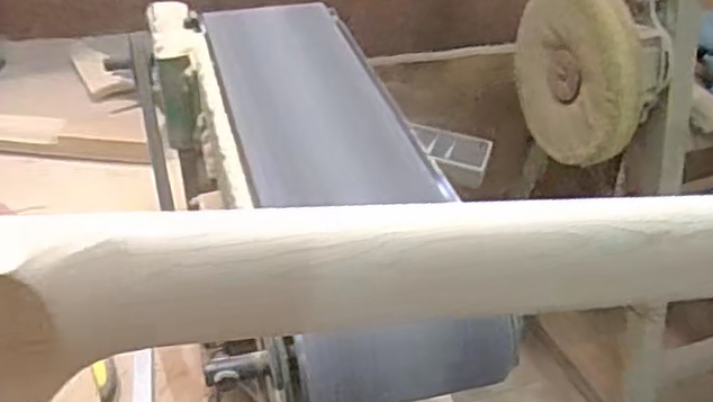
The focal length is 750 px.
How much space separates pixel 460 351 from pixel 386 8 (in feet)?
3.603

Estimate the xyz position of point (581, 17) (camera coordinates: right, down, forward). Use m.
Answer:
(0.301, -0.241, 1.030)

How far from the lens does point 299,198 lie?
16.16 inches

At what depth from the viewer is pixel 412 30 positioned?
1.420m

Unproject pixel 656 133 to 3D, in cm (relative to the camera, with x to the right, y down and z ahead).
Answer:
(46.0, -10.0, 116.6)

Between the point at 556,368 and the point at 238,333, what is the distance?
4.490ft

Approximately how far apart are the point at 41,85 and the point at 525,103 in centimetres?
72.9

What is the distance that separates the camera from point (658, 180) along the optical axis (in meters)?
1.186

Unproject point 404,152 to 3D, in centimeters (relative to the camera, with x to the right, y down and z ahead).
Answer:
(2.8, -2.7, 44.9)

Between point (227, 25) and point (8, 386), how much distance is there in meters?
0.427

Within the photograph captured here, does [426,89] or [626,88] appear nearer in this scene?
[626,88]

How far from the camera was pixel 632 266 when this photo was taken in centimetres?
27.9

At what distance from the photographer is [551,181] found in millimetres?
1438

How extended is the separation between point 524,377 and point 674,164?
55.4cm

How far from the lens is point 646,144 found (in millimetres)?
1190

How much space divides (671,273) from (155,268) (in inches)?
7.55

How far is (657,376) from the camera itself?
1.347 m

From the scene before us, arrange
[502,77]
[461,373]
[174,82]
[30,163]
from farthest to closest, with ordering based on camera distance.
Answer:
[502,77] → [30,163] → [174,82] → [461,373]

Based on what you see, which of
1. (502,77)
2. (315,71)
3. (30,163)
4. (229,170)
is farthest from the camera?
(502,77)

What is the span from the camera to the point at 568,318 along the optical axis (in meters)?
1.582

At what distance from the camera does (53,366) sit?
230 mm

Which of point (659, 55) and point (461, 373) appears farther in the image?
point (659, 55)

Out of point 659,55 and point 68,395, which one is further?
point 659,55
